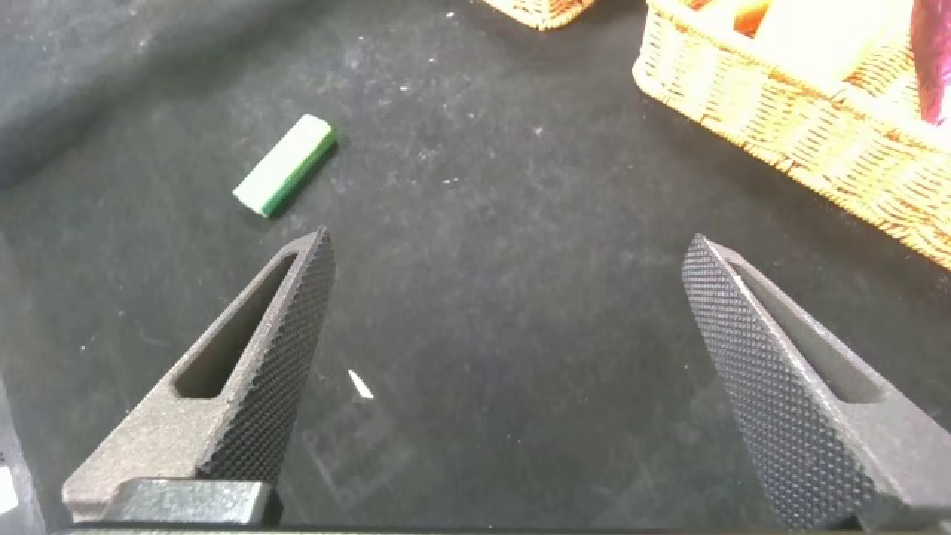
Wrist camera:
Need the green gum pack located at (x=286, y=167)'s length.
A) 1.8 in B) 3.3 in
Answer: B) 3.3 in
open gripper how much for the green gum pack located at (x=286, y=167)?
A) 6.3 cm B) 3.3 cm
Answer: B) 3.3 cm
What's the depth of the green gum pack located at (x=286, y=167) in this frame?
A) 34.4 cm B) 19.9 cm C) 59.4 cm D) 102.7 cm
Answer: A) 34.4 cm
